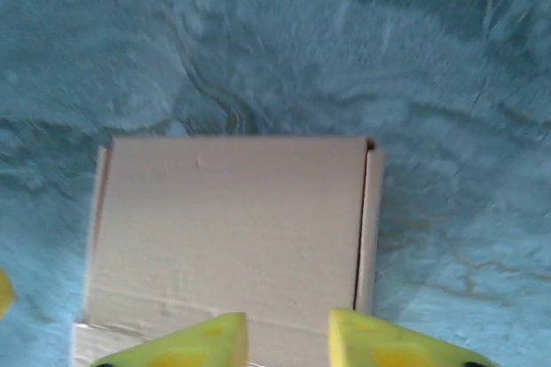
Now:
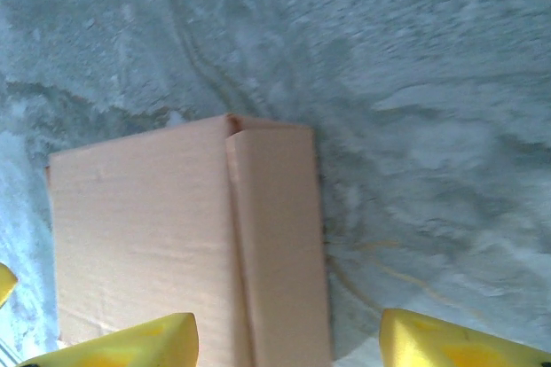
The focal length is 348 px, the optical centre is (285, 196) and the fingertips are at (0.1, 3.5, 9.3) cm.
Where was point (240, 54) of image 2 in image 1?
[240, 77]
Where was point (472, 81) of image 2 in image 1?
[391, 78]
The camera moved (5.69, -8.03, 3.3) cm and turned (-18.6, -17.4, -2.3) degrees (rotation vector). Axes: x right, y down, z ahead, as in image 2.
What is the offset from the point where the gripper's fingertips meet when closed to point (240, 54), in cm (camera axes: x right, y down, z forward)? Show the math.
Match in image 1: (240, 77)
Lens distortion: small
Corrected for the turn = (240, 77) rotated by (18.6, 17.4, 2.3) degrees = (358, -74)
Disparity in y = -74 − 54 = -128 px
Pixels from centre = -74 − 196 = -270 px
Depth = (focal length × move down − pixels from centre × move ahead) ÷ disparity = (348 × (-8.03) − (-270) × 3.3) ÷ (-128) = (-2794.44 − (-891)) ÷ (-128) = -1903.44 ÷ (-128) = 14.9 cm
Right of the camera = (x − centre x) × depth ÷ focal length = (240 − 285) × 14.9 ÷ 348 = -1.9 cm
Down from the camera = (y − centre y) × depth ÷ focal length = (54 − 196) × 14.9 ÷ 348 = -6.1 cm
Offset = (right, down, depth) − fingertips = (-1.9, -6.1, 14.9) − (0.1, 3.5, 9.3) = (-2.0, -9.6, 5.6) cm
Between the fingers? no
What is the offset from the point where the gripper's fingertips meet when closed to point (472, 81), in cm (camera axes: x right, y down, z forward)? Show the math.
Match in image 1: (391, 78)
Lens distortion: small
Corrected for the turn = (391, 78) rotated by (18.6, 17.4, 2.3) degrees = (574, -101)
Disparity in y = -101 − 81 = -182 px
Pixels from centre = -101 − 196 = -297 px
Depth = (focal length × move down − pixels from centre × move ahead) ÷ disparity = (348 × (-8.03) − (-297) × 3.3) ÷ (-182) = (-2794.44 − (-980.1)) ÷ (-182) = -1814.34 ÷ (-182) = 10.0 cm
Right of the camera = (x − centre x) × depth ÷ focal length = (472 − 285) × 10.0 ÷ 348 = 5.4 cm
Down from the camera = (y − centre y) × depth ÷ focal length = (81 − 196) × 10.0 ÷ 348 = -3.3 cm
Offset = (right, down, depth) − fingertips = (5.4, -3.3, 10.0) − (0.1, 3.5, 9.3) = (5.3, -6.8, 0.7) cm
Between the fingers? no
